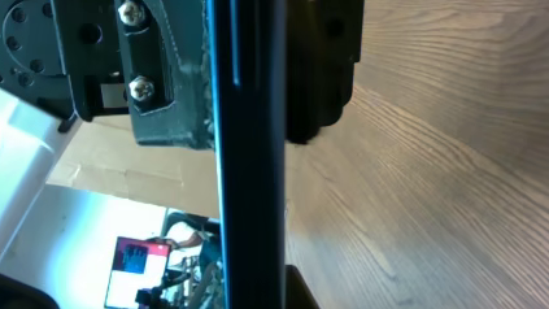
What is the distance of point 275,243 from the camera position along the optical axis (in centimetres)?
6.3

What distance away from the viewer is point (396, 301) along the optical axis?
0.457 metres

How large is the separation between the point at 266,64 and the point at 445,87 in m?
0.430

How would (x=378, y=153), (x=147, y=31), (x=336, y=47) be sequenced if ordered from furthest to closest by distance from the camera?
(x=378, y=153), (x=336, y=47), (x=147, y=31)

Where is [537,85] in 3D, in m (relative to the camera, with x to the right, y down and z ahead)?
(0.202, -0.053, 0.320)

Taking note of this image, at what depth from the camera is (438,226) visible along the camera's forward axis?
0.413 metres

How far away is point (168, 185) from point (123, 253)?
2540mm

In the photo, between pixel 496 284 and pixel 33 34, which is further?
pixel 496 284

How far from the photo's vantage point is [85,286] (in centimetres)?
360.7

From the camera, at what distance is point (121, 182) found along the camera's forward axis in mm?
906

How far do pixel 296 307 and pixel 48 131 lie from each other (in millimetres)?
187

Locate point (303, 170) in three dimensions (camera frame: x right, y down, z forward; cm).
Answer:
(6.0, 3.3, 88.6)

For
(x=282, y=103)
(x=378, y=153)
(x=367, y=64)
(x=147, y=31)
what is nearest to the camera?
(x=282, y=103)

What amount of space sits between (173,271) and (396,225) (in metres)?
2.899

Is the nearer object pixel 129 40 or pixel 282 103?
pixel 282 103

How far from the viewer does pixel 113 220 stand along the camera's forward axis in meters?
3.583

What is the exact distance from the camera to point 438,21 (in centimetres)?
47.6

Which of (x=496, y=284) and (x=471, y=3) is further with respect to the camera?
(x=471, y=3)

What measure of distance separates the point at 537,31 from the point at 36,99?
35.6cm

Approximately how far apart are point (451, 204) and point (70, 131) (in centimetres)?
33.1

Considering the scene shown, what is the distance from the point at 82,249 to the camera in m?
3.582

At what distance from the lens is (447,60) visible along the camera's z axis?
1.462 ft

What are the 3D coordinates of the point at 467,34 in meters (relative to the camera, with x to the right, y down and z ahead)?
(0.195, -0.121, 0.418)
